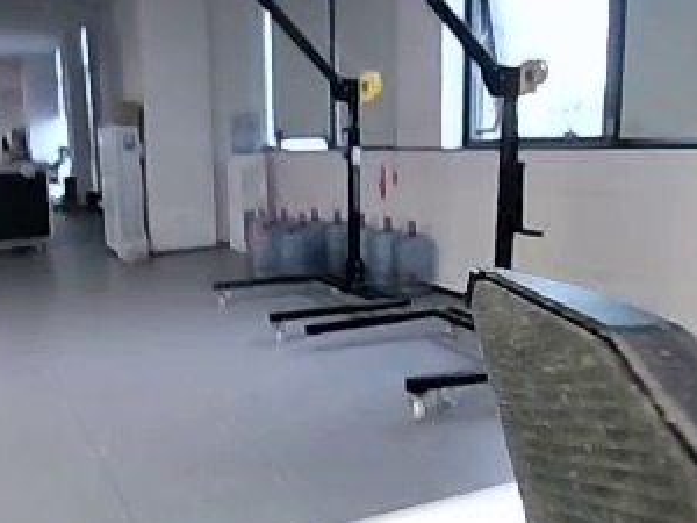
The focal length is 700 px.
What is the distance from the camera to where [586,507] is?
7.6 centimetres

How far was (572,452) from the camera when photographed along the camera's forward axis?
7.8 centimetres

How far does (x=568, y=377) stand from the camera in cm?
7.9

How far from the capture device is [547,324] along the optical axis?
3.23 inches

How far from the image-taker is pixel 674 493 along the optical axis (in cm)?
6.3
